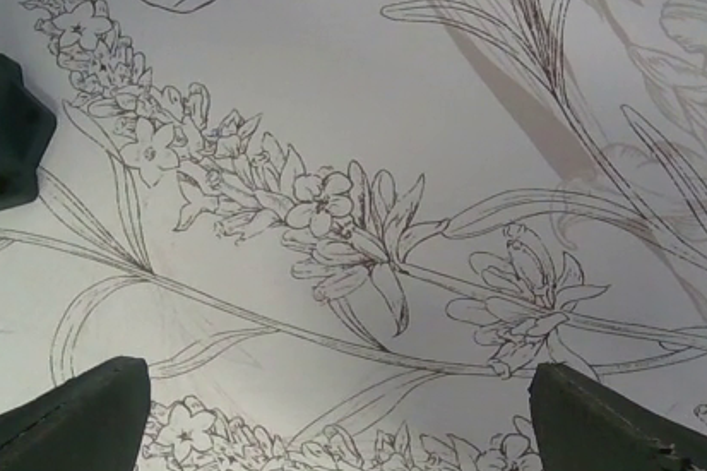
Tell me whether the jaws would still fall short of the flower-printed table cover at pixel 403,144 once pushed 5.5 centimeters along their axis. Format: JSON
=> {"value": true}
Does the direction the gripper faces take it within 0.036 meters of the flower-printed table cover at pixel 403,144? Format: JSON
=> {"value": true}
